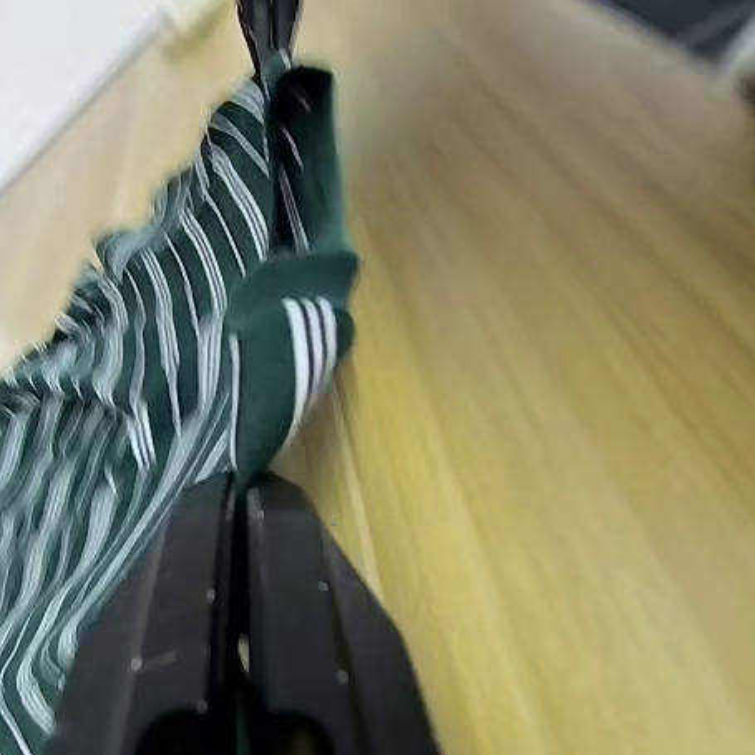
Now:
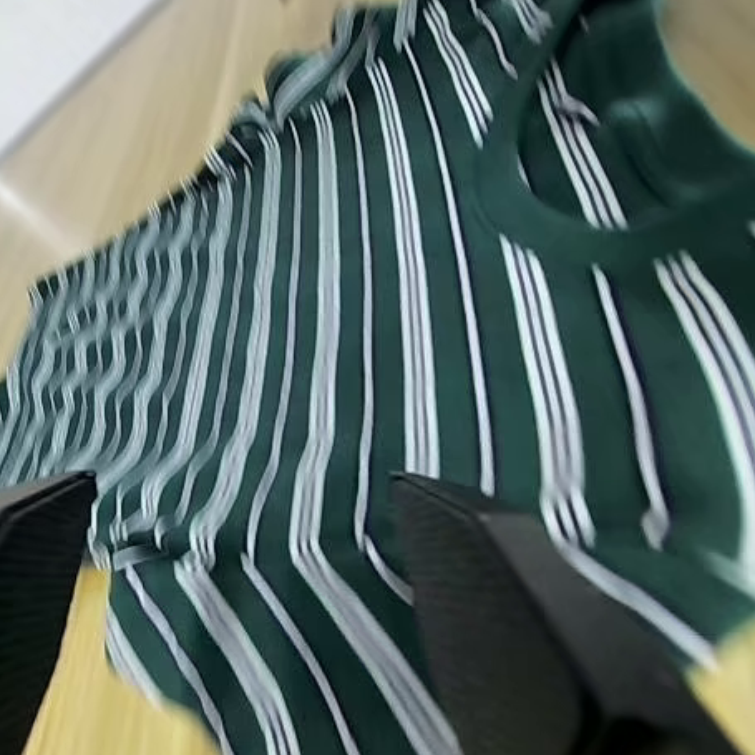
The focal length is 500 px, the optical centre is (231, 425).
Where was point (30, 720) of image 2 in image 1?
on the gripper
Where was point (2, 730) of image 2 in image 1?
on the gripper
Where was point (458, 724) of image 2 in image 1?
on the gripper
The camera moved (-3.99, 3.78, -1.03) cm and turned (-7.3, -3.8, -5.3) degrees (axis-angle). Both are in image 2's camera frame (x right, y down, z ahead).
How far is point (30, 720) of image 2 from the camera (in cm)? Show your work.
In image 1: it moves with the camera, so can't triangulate
Depth by eye: about 7.2 cm
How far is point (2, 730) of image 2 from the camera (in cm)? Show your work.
In image 1: it moves with the camera, so can't triangulate
Depth by eye: about 6.5 cm
